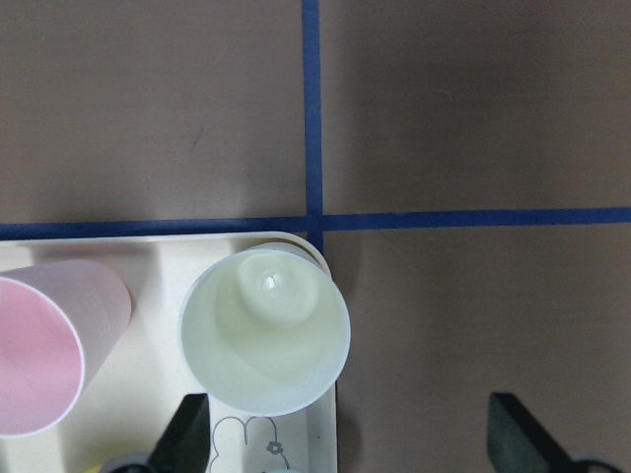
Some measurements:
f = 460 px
The spot at (540, 385) and the spot at (216, 134): distance (mm)?
Answer:
260 millimeters
is the spot at (70, 123) closer than 190 millimeters to the camera
Yes or no?
Answer:
no
Find the depth of the spot at (417, 308). In mm, please.
Answer:
About 288 millimeters from the camera.
What's the z-distance of the spot at (519, 142) from the camera (mm)?
Answer:
Looks like 273 millimeters.
Estimate the distance from the camera to the spot at (216, 134). In mm, please.
Answer:
It's roughly 269 millimeters from the lens.
depth of the spot at (540, 385)
In mm, please.
Answer:
The spot at (540, 385) sits about 298 millimeters away.
